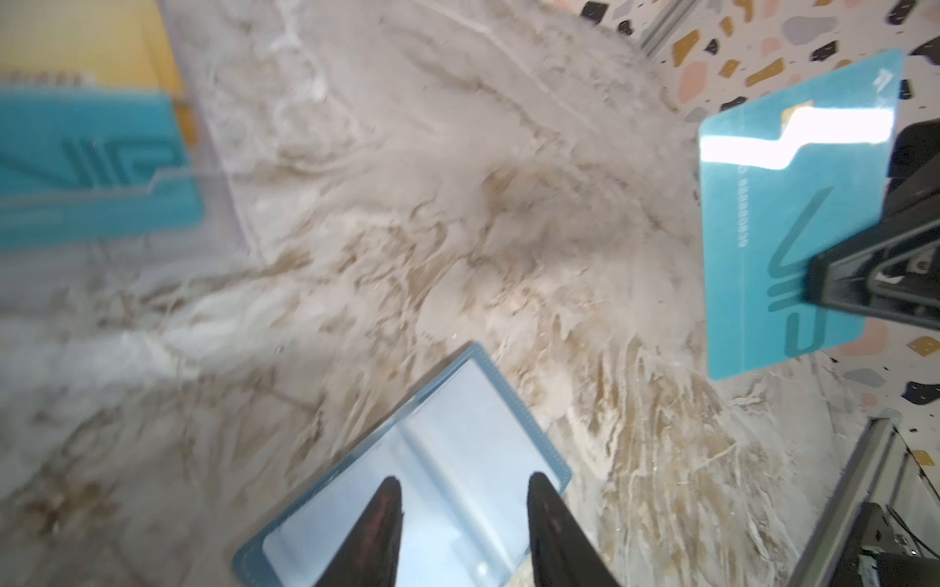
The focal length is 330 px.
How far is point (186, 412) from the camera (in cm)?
14.7
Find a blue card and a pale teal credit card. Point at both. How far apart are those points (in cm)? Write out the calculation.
Blue card: pixel (83, 141), depth ~ 12.9 cm
Pale teal credit card: pixel (794, 153), depth ~ 9.8 cm
Difference in the image plane ~ 24.7 cm
Depth difference = 12.9 - 9.8 = 3.1 cm
Total distance = sqrt(difference in the image plane**2 + depth difference**2) = sqrt(24.7**2 + 3.1**2) = 24.9 cm
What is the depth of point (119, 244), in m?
0.15
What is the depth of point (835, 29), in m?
0.48
